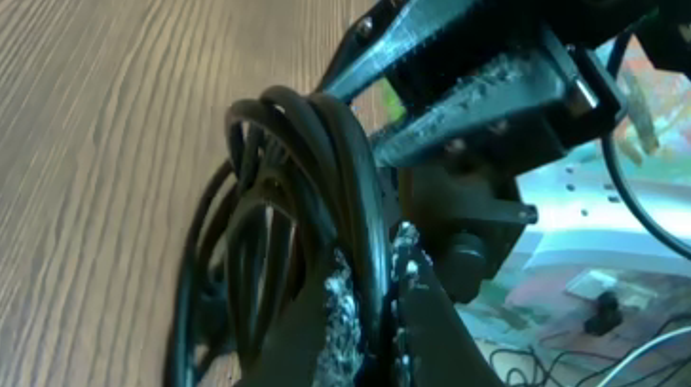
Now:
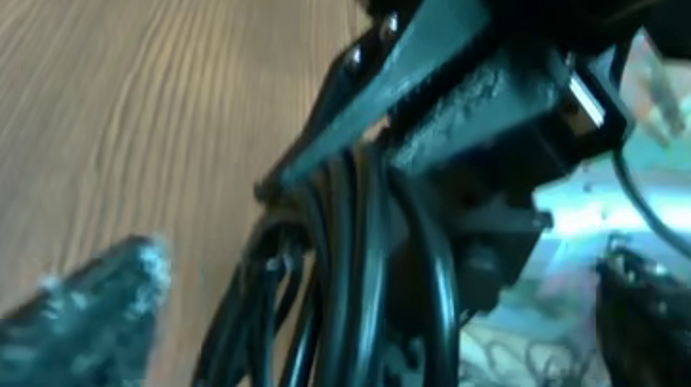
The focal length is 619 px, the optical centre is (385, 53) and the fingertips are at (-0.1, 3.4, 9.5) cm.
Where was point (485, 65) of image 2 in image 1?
[501, 54]
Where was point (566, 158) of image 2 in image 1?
[563, 142]
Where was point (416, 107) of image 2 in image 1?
[436, 77]
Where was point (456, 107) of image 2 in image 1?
[474, 84]
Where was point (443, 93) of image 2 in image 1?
[464, 73]
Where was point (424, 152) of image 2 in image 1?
[442, 120]
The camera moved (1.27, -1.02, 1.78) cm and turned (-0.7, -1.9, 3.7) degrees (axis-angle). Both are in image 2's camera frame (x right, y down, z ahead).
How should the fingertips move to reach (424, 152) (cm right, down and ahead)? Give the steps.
Same point in image 1: (442, 120)
Lens distortion: small
With the camera's turn undone = (442, 120) rotated by (0.7, 1.9, -3.7) degrees = (467, 108)
Disparity in y = 108 - 152 = -44 px
Pixels from centre = 108 - 53 = 55 px
Depth = (focal length × move down - pixels from centre × move ahead) / disparity = (619 × (-1.02) - 55 × 1.78) / (-44) = (-631.38 - 97.9) / (-44) = -729.28 / (-44) = 16.6 cm
Right of the camera = (x - centre x) × depth / focal length = (424 - 385) × 16.6 / 619 = 1.0 cm
Down from the camera = (y - centre y) × depth / focal length = (152 - 53) × 16.6 / 619 = 2.7 cm
Offset = (right, down, depth) - fingertips = (1.0, 2.7, 16.6) - (-0.1, 3.4, 9.5) = (1.1, -0.7, 7.1) cm
If I closed now, would that point be between the fingertips? no
